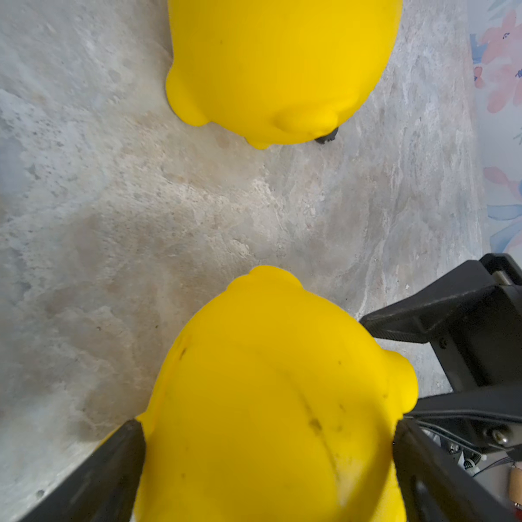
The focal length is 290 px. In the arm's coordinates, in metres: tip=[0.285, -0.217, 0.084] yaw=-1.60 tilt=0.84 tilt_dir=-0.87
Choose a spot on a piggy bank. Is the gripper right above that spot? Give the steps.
Piggy bank: at (277, 66)
Spot straight below the gripper: (270, 431)
Offset right in the picture ≈ 0.005 m
Offset up in the picture ≈ 0.118 m
Picture right, in the arm's axes = (cos(yaw), sin(yaw)) = (cos(-1.60), sin(-1.60)) = (-0.029, -1.000)
Picture up, in the arm's axes = (-sin(yaw), cos(yaw)) = (1.000, -0.029)
Move = offset right × picture right + offset up × picture up = 0.005 × (-0.029, -1.000) + 0.118 × (1.000, -0.029) = (0.118, -0.008) m
Goal = tip + move = (0.285, -0.217) + (0.118, -0.008) = (0.403, -0.225) m
Distance to move = √(0.118² + (-0.008)²) = 0.118 m
Lined up (within 0.02 m)? 0.118 ≥ 0.02, so no
